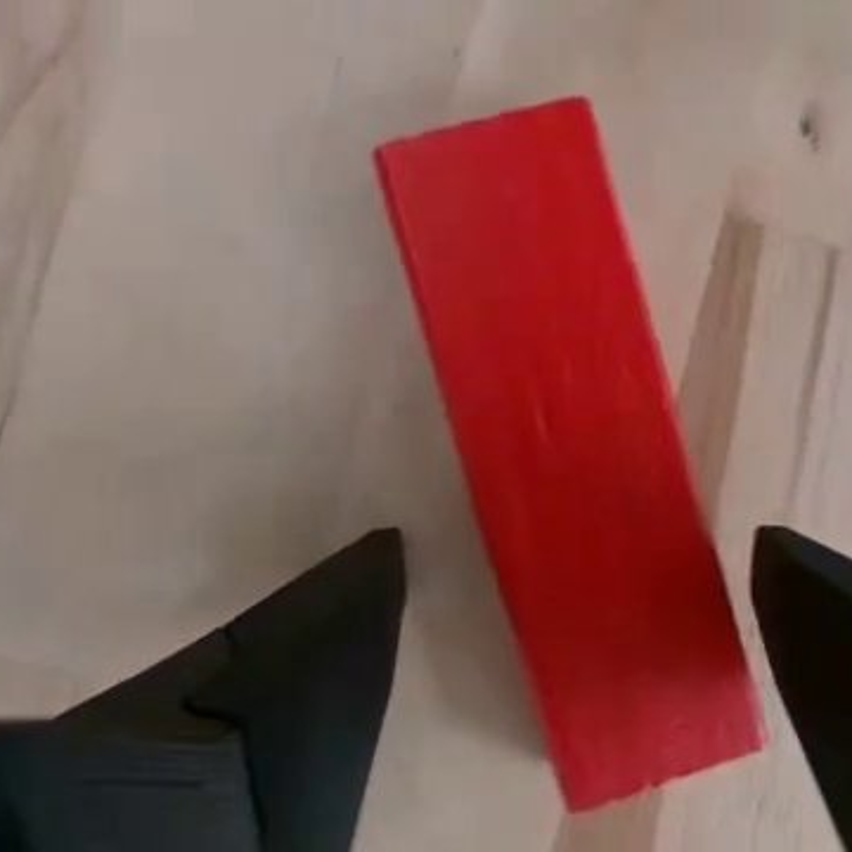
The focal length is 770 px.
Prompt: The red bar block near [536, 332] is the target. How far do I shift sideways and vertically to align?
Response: Left: 0.3 inches; up: 1.3 inches

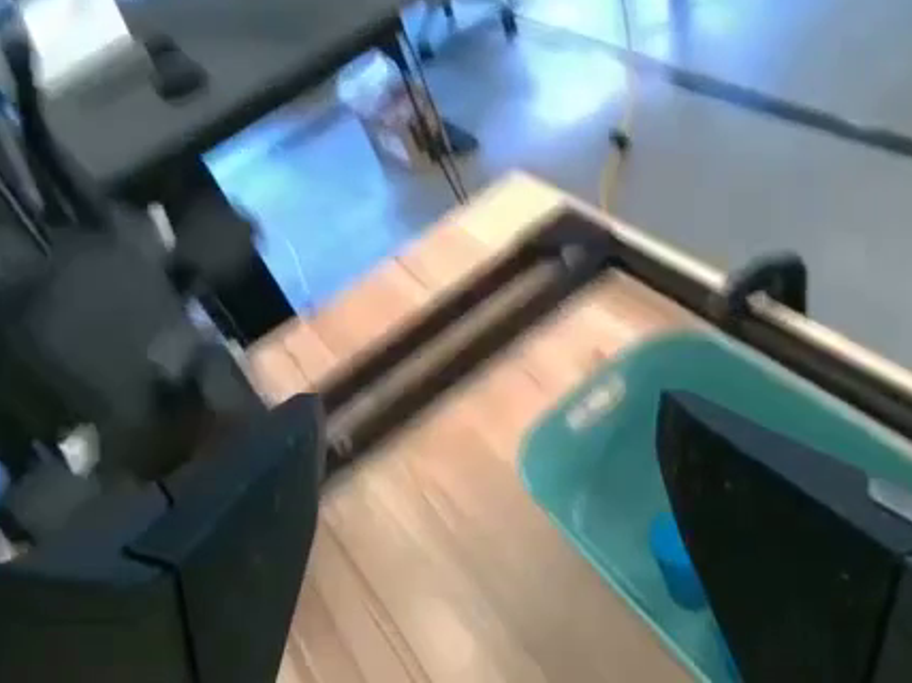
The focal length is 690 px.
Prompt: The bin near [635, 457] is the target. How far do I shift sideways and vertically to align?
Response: Right: 4.8 inches; down: 8.0 inches

